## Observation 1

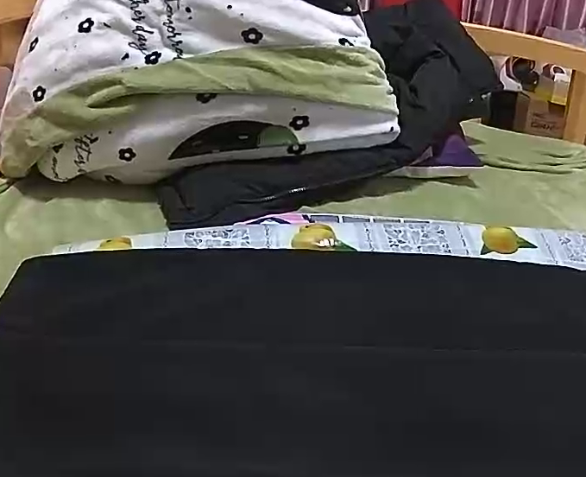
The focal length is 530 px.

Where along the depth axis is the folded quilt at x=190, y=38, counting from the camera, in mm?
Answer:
701
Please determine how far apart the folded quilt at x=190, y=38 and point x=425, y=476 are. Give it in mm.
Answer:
624
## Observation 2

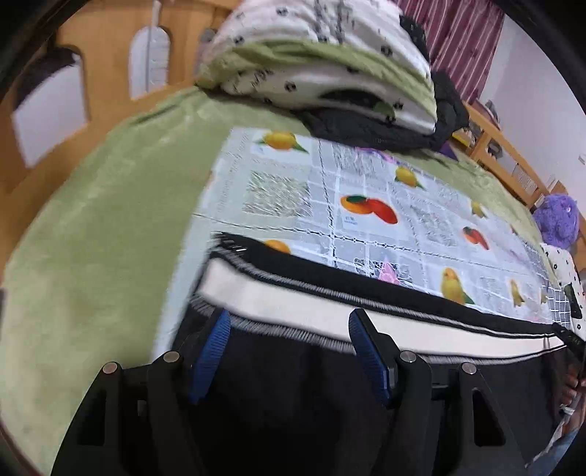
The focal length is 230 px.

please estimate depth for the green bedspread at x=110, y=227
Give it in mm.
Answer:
177
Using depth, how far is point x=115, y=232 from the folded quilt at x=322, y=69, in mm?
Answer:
472
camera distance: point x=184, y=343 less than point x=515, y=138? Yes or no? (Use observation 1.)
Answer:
Yes
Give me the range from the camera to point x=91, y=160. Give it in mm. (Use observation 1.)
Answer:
756
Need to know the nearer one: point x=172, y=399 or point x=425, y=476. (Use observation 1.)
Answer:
point x=425, y=476
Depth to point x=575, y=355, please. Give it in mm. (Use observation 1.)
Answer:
434
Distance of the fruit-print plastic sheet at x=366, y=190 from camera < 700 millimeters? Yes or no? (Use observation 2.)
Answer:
Yes
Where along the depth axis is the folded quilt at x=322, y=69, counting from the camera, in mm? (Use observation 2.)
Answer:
350
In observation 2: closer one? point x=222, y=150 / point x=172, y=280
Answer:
point x=172, y=280
